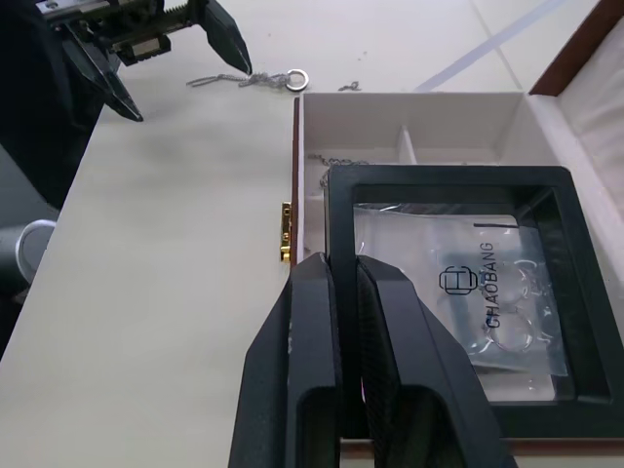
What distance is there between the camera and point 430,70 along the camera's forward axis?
1.228 feet

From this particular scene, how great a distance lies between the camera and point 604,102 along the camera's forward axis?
9.15 inches

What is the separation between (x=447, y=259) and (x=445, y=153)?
213 millimetres

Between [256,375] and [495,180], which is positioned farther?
[495,180]

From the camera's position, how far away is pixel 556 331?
0.104 meters

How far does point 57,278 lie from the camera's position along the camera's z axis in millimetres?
254

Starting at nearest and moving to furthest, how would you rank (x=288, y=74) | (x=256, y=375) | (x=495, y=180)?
(x=256, y=375), (x=495, y=180), (x=288, y=74)

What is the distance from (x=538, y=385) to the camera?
0.100 metres

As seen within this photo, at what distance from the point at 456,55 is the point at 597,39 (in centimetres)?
16.7

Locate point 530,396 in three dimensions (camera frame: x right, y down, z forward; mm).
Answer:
(58, 41, 98)

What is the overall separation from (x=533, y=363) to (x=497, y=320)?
14 mm

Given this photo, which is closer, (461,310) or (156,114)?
(461,310)

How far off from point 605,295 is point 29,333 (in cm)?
29.0

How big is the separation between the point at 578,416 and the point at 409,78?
0.344 metres

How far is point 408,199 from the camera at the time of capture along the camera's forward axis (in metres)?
0.117

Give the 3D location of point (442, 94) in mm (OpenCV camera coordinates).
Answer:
(95, -105, 271)

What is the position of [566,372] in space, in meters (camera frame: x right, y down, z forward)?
(0.069, 0.036, 0.100)

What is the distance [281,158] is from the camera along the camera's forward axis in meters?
0.311

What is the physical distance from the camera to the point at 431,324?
0.069 metres

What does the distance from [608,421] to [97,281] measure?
26.9 cm

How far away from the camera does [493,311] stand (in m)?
0.106

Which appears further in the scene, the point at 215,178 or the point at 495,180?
the point at 215,178

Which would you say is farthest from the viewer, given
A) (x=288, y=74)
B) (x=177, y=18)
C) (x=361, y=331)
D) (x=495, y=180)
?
(x=288, y=74)
